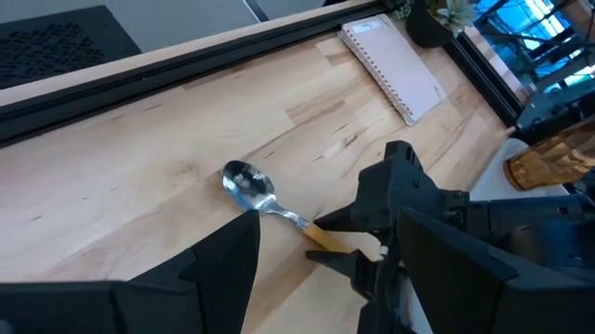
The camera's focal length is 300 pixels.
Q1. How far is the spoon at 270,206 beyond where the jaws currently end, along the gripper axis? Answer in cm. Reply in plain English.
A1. I'd say 16.9cm.

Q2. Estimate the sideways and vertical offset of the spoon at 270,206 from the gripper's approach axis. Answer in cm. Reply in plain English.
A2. It's 4.1cm to the left and 7.9cm down in the gripper's frame.

